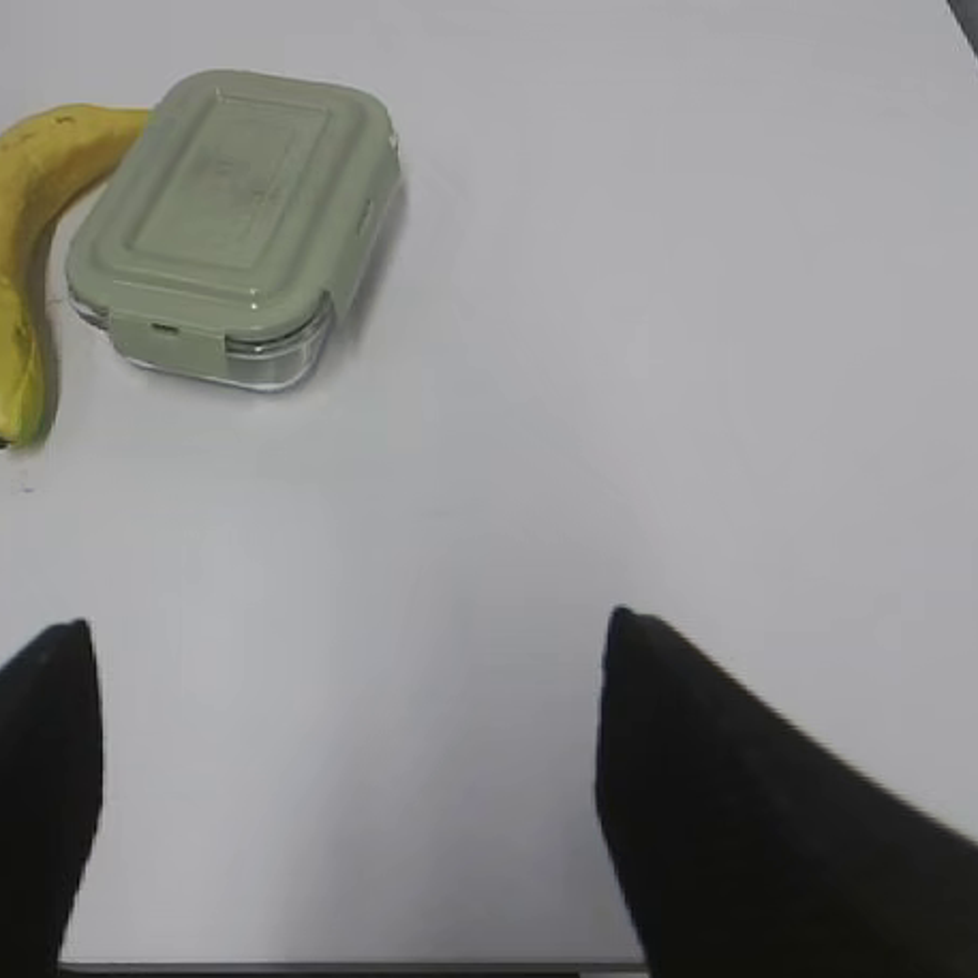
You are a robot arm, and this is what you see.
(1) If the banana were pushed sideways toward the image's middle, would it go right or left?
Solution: Right.
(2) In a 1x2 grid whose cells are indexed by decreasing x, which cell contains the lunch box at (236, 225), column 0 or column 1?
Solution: Column 1.
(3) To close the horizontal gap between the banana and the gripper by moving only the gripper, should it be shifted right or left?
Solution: Left.
